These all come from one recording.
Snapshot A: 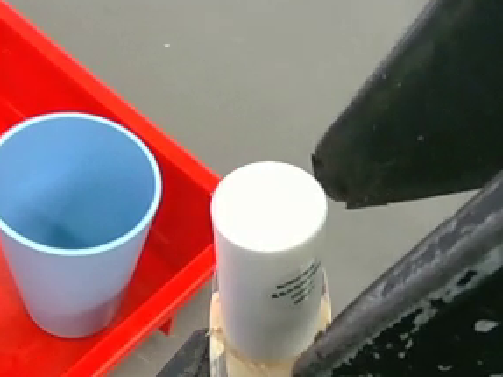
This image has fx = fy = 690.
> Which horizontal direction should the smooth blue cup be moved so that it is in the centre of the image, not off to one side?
Right.
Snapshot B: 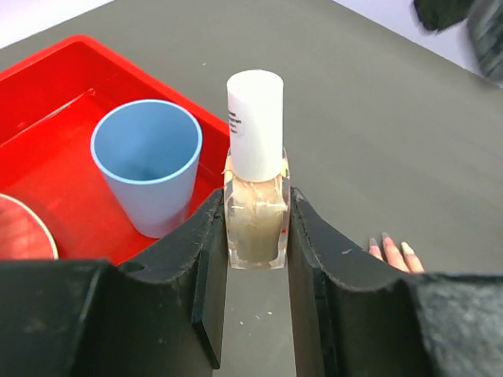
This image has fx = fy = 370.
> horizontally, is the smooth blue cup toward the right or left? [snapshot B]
Left.
